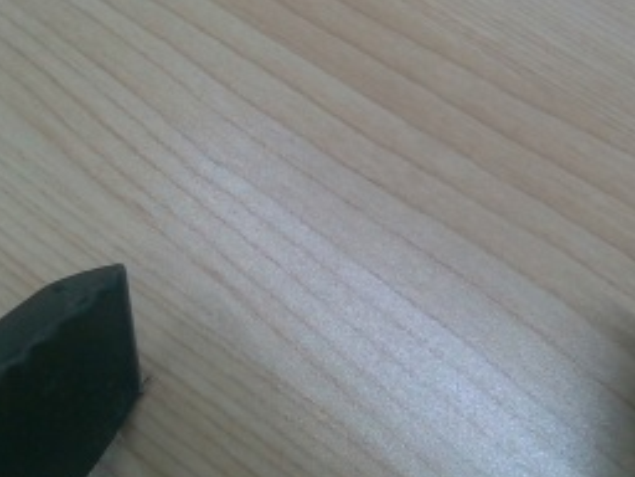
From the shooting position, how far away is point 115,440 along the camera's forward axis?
9.5cm

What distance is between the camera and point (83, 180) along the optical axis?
0.120 meters

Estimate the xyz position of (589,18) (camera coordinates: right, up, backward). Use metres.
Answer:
(0.070, 0.056, -0.135)

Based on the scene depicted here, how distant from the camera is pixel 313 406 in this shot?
0.096m

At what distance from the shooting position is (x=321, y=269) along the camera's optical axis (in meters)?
0.107

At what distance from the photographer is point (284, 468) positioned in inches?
3.60

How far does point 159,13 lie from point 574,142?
108mm

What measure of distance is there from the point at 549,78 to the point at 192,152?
8.6 centimetres

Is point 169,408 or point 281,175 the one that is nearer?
point 169,408

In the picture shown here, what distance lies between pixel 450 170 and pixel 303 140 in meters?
0.033

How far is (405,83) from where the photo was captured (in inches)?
5.04

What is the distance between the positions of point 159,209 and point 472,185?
0.218 ft

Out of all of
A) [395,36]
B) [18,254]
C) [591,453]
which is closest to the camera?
[591,453]

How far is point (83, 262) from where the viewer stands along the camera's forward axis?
112 millimetres

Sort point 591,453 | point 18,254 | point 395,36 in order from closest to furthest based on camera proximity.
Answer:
point 591,453 < point 18,254 < point 395,36

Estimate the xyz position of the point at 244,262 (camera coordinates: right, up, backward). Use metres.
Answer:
(-0.014, -0.005, -0.109)

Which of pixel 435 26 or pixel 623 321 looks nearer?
pixel 623 321

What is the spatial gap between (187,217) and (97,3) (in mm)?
72

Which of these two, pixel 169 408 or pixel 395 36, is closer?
pixel 169 408

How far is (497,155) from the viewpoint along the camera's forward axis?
117mm

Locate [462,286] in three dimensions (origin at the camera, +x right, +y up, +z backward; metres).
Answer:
(0.029, -0.009, -0.104)

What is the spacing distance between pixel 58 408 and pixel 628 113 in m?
0.127

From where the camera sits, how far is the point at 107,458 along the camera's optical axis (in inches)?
3.71
